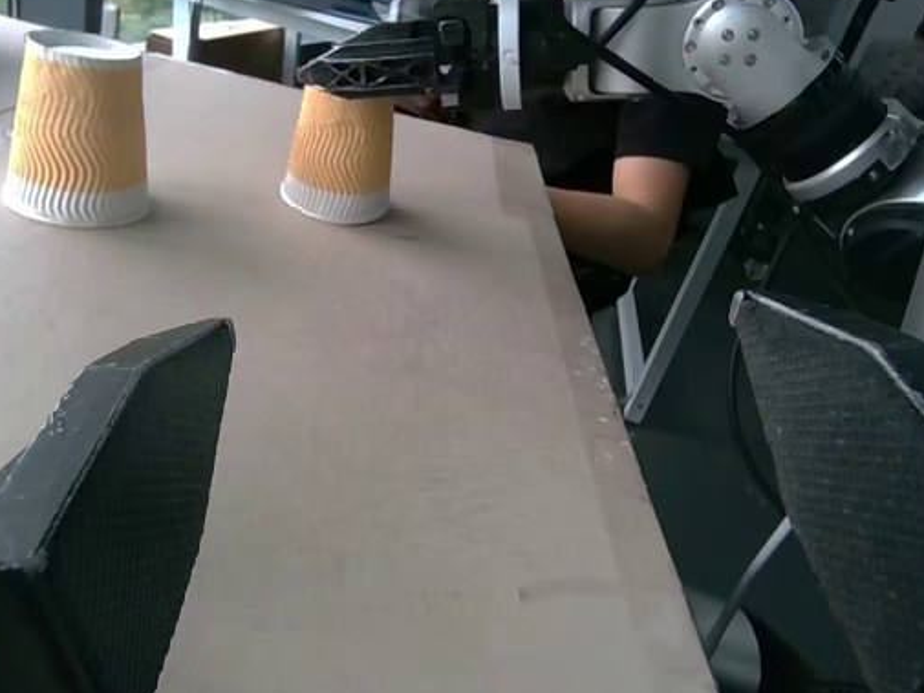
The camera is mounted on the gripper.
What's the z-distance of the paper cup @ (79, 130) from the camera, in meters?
It's 0.348 meters away.
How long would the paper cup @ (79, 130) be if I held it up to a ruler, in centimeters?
I'd put the paper cup @ (79, 130) at 9.8 centimeters.
